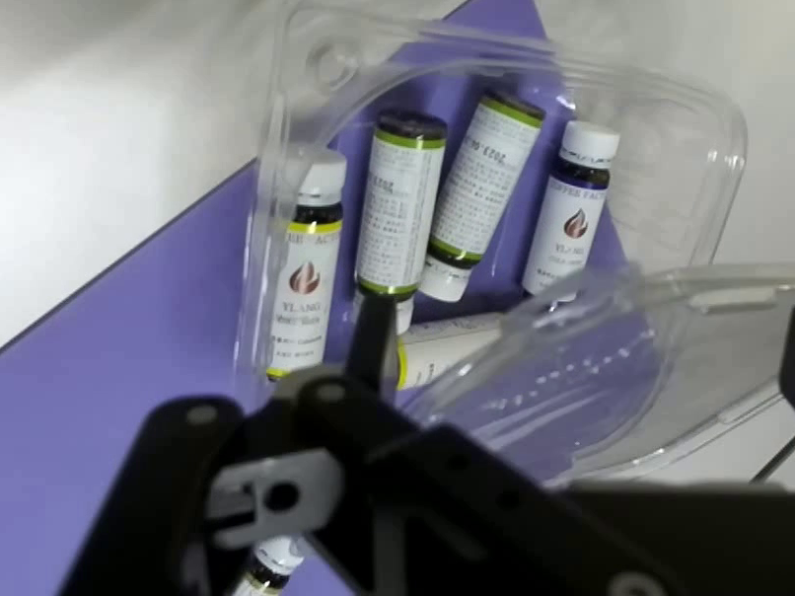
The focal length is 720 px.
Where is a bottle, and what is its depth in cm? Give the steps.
Position in the image: (506, 123)
Edge pixels: (430, 296), (517, 98)
Size in pixels = √((517 - 430)² + (296 - 98)²) = 216 px
Physical size ≈ 8.0 cm
Distance = focal length · physical size / size in pixels = 720 · 8.0 / 216 = 26.7 cm
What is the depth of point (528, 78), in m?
0.278
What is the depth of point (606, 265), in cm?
34.8
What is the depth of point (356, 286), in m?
0.268
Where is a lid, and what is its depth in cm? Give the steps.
Position in the image: (589, 140)
Edge pixels: (562, 137), (616, 151)
Size in pixels = √((616 - 562)² + (151 - 137)²) = 56 px
Physical size ≈ 2.2 cm
Distance = focal length · physical size / size in pixels = 720 · 2.2 / 56 = 28.3 cm
